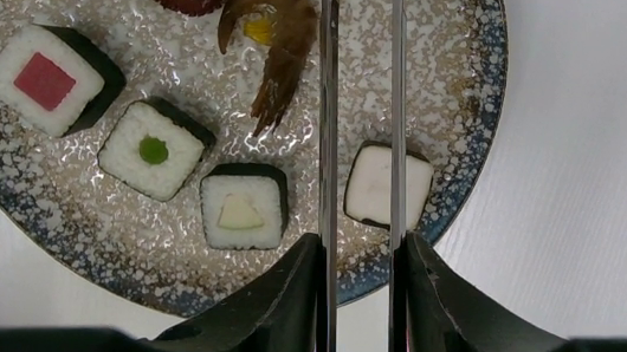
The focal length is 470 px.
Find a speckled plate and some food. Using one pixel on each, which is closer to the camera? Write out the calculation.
Speckled plate: at (135, 245), depth ~ 25.9 cm
Food: at (55, 78), depth ~ 21.1 cm
Comparison: 21.1 < 25.9
Answer: food
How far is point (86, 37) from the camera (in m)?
0.23
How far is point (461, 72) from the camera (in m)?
0.24
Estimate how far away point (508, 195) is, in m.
0.27
